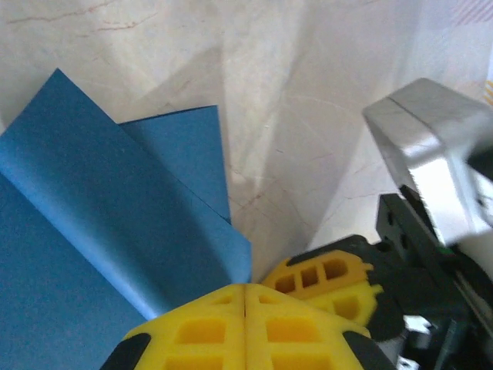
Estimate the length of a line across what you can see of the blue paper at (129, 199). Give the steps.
Physical span ≈ 3.4 cm
Edges: (81, 253), (161, 165)
Apparent span = √((161 - 81)² + (253 - 165)²) = 119 px
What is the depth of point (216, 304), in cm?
7.7
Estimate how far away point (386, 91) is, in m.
0.206
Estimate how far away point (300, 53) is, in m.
0.136
